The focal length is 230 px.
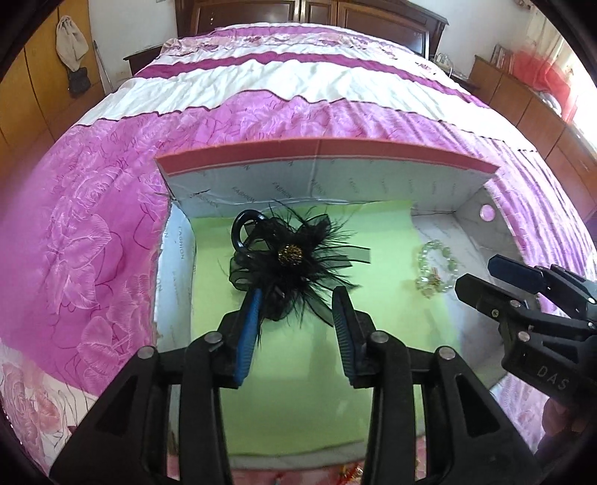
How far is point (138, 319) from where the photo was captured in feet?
0.438

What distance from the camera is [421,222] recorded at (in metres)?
0.199

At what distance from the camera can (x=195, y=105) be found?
12.34 inches

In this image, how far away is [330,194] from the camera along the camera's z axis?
0.167 meters

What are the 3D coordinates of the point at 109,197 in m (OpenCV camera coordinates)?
(-0.185, -0.040, 0.171)

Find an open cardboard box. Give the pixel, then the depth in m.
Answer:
(320, 157), 0.129 m

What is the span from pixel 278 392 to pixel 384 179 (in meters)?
0.163

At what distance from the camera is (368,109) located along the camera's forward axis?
0.322 m

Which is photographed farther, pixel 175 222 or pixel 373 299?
pixel 373 299

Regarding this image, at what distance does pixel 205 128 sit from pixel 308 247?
0.671 feet

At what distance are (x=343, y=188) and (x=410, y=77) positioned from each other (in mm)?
744

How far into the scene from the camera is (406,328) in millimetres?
146

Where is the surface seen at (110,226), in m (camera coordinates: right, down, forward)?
(-0.163, -0.010, 0.155)

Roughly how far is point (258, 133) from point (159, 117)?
19.9cm

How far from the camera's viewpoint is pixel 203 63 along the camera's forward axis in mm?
513

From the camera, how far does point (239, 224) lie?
139 mm

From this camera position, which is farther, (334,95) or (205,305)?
(334,95)

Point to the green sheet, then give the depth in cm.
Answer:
(298, 354), 13.5 cm

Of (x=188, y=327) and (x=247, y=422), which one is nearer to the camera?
(x=247, y=422)
